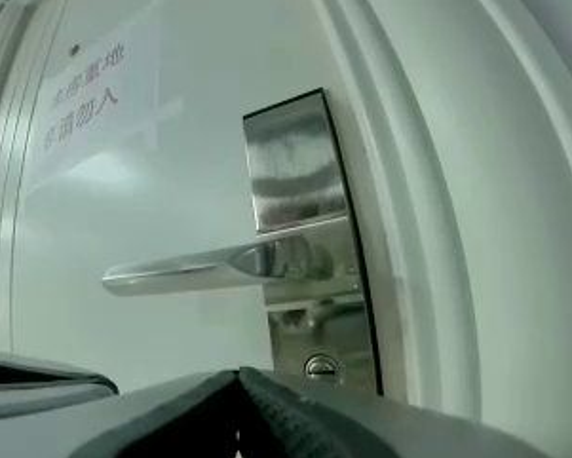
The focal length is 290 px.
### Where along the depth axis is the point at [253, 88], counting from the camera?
233 millimetres

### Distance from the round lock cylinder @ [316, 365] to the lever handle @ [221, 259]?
91 millimetres

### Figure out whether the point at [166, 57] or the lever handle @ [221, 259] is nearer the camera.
the lever handle @ [221, 259]

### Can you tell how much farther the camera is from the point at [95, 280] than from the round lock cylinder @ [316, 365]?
85 millimetres

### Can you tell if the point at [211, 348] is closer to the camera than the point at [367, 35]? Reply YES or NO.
NO

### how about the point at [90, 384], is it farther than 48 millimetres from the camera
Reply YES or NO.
YES

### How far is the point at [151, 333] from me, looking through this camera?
222 millimetres

